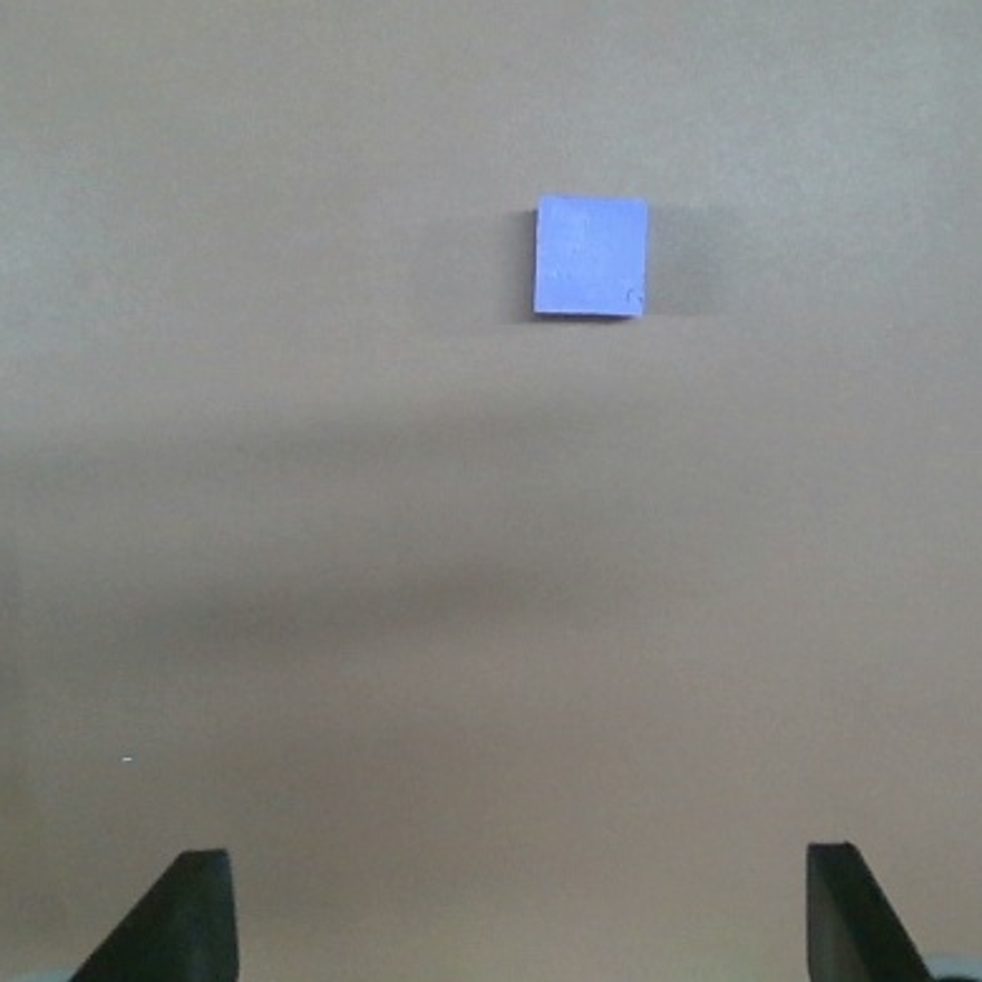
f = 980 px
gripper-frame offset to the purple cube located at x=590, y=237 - 2 cm right; 16 cm up; 38 cm forward
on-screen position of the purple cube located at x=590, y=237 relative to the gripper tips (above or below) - above
